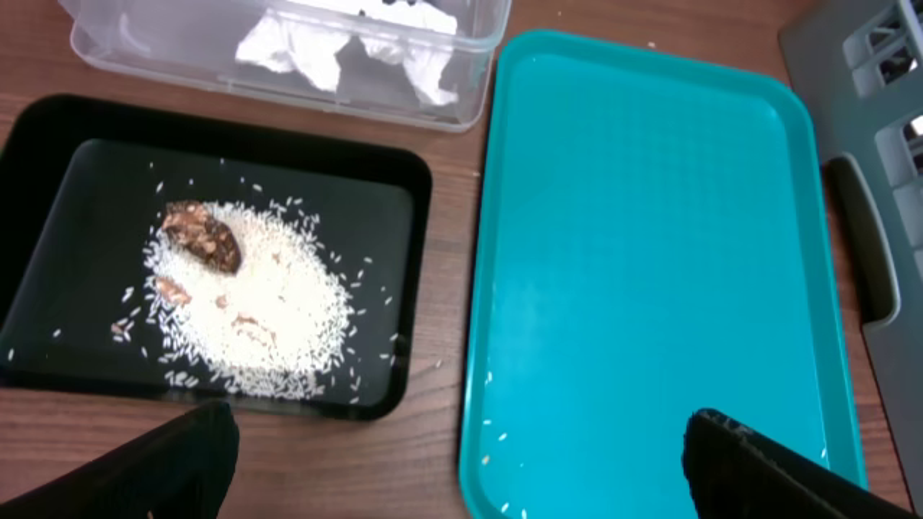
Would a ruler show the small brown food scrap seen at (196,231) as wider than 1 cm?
yes
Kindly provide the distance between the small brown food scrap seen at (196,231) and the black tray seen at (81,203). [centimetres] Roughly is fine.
9 cm
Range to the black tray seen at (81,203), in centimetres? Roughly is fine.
32 cm
